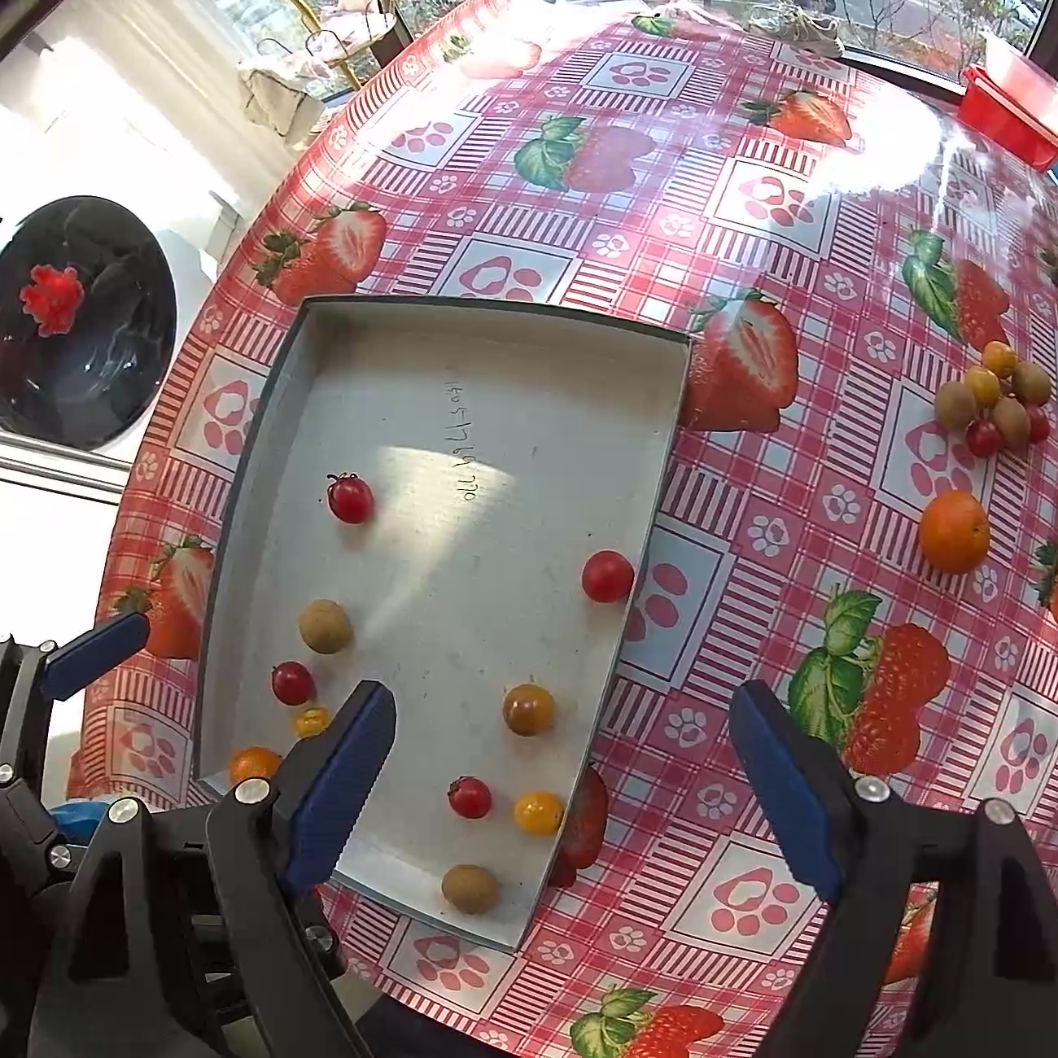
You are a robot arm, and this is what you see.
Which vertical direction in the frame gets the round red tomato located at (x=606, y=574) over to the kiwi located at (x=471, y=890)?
down

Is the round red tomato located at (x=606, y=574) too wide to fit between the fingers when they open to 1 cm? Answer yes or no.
yes

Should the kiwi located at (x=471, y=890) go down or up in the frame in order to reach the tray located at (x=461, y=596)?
up

